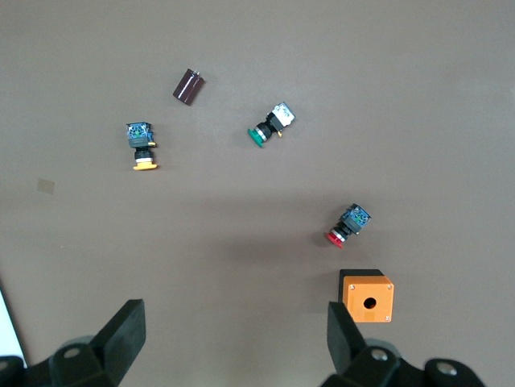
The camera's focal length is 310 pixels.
Could you tell me whether the dark maroon cylinder at <187, 90> would fit into a gap 2 centimetres wide?
1: Yes
2: No

2

Please, the length of the dark maroon cylinder at <187, 90>?
1: 9.4 centimetres
2: 16.6 centimetres
3: 5.4 centimetres

3

